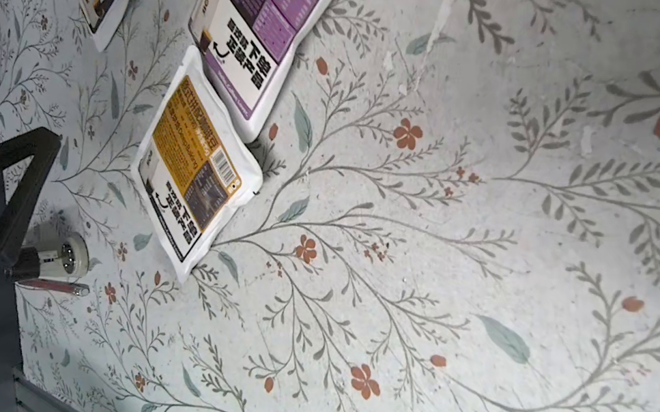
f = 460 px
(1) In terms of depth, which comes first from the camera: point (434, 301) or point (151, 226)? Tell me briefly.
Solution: Between point (434, 301) and point (151, 226), the one closer to the camera is point (434, 301).
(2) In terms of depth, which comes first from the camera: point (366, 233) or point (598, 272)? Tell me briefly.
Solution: Between point (366, 233) and point (598, 272), the one closer to the camera is point (598, 272).
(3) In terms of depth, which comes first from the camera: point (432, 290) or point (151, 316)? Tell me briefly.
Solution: Between point (432, 290) and point (151, 316), the one closer to the camera is point (432, 290).
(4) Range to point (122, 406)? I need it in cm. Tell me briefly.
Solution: The estimated depth of point (122, 406) from the camera is 43.0 centimeters.
